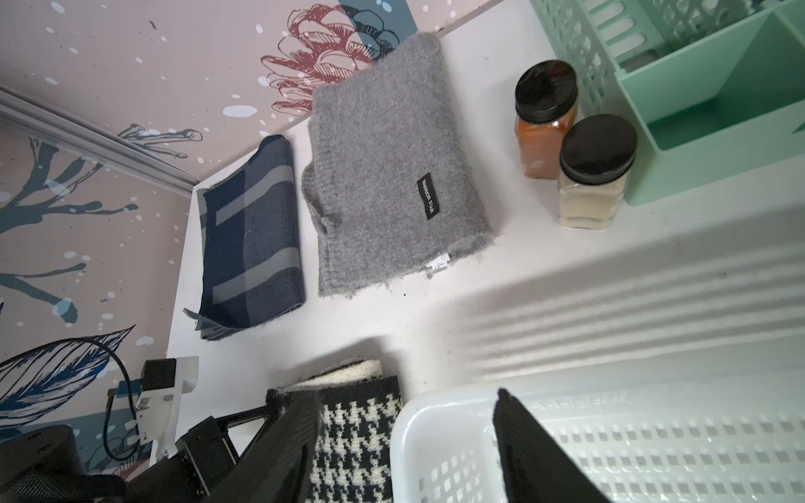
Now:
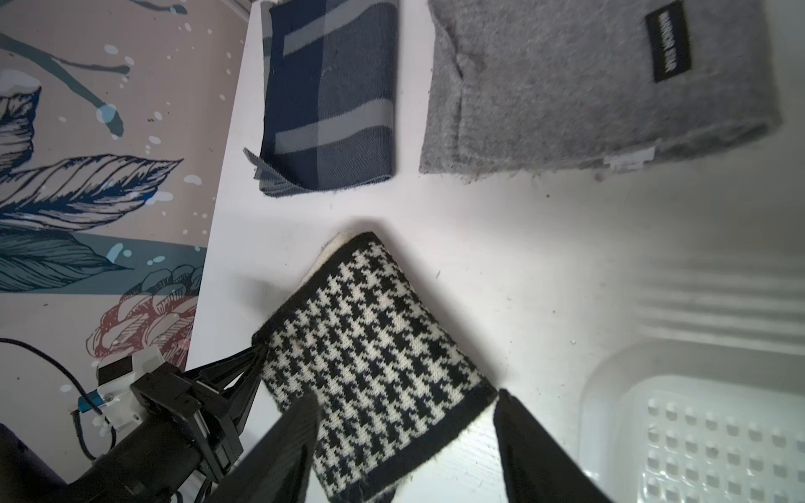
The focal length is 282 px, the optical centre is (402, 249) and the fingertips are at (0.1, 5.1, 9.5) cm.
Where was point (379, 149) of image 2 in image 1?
[290, 285]
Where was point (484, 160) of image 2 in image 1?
[349, 284]
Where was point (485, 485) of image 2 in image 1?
out of view
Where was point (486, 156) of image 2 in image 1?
[349, 281]
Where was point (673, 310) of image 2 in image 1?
[489, 359]
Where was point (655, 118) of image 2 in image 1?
[433, 240]
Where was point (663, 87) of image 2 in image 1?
[431, 222]
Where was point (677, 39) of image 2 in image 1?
[431, 194]
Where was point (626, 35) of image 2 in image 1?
[412, 192]
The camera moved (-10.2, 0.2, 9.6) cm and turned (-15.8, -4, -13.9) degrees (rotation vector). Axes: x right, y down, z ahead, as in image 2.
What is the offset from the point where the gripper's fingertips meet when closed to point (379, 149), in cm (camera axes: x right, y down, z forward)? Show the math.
Match in image 1: (290, 285)
Lens distortion: small
With the camera's turn undone = (290, 285) rotated by (15.8, 4, 13.9) degrees = (315, 182)
Disparity in x = 315 - 379 = -64 px
Pixels from centre = 315 - 402 = -87 px
Depth = (focal length * move right - pixels from centre * move ahead) / disparity = (282 * (-10.2) - (-87) * 9.6) / (-64) = (-2876.4 - (-835.2)) / (-64) = -2041.2 / (-64) = 31.9 cm
Right of the camera ≈ -2.6 cm
Down from the camera ≈ -10.6 cm
Offset = (right, down, depth) - fingertips = (-2.6, -10.6, 31.9) - (0.1, 5.1, 9.5) = (-2.7, -15.7, 22.4) cm
Is that point where the fingertips would close? no
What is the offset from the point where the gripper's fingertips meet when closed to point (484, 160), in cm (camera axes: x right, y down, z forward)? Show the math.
Match in image 1: (349, 284)
Lens distortion: small
With the camera's turn undone = (349, 284) rotated by (15.8, 4, 13.9) degrees = (371, 195)
Disparity in x = 371 - 484 = -113 px
Pixels from centre = 371 - 402 = -31 px
Depth = (focal length * move right - pixels from centre * move ahead) / disparity = (282 * (-10.2) - (-31) * 9.6) / (-113) = (-2876.4 - (-297.6)) / (-113) = -2578.8 / (-113) = 22.8 cm
Right of the camera ≈ 6.6 cm
Down from the camera ≈ -6.7 cm
Offset = (right, down, depth) - fingertips = (6.6, -6.7, 22.8) - (0.1, 5.1, 9.5) = (6.5, -11.8, 13.3) cm
Is that point where the fingertips would close? no
